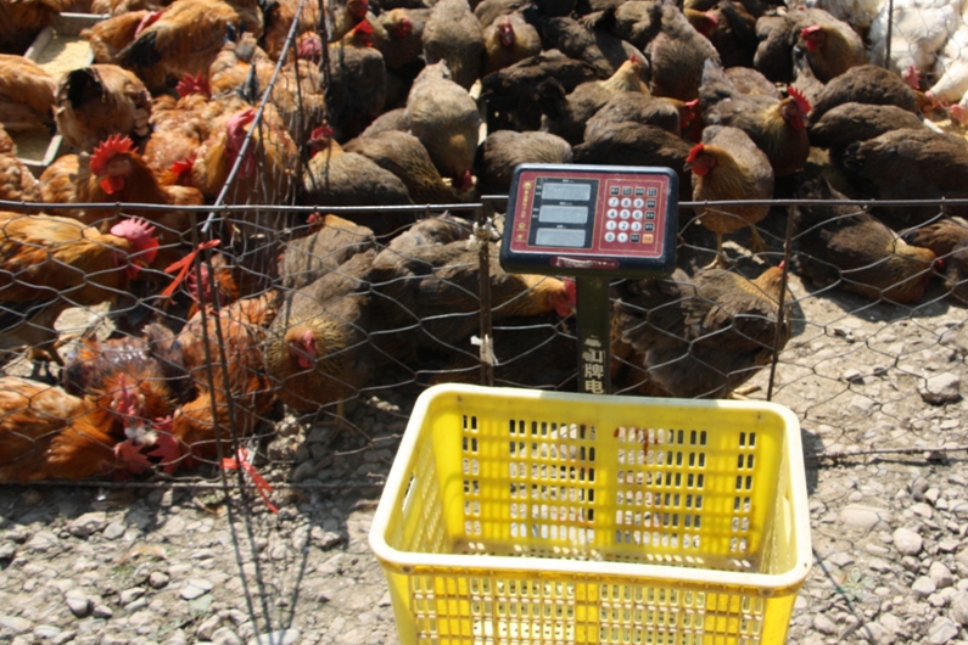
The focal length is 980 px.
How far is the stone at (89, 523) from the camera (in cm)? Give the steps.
Edges: (69, 532), (105, 513)
Physical span ≈ 14.8 cm
Span in the image = sqrt((105 - 69)^2 + (532 - 513)^2) = 41 px
Depth = focal length * physical span / span in the image = 980 * 14.8 / 41 = 353.8 cm
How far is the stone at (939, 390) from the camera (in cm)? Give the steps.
Edges: (917, 388), (959, 388)
Physical span ≈ 18.6 cm
Span in the image = 959 - 917 = 42 px
Depth = focal length * physical span / span in the image = 980 * 18.6 / 42 = 434.0 cm
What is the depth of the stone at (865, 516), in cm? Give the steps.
Edges: (840, 512), (887, 520)
Physical span ≈ 17.8 cm
Span in the image = sqrt((887 - 840)^2 + (520 - 512)^2) = 48 px
Depth = focal length * physical span / span in the image = 980 * 17.8 / 48 = 363.4 cm
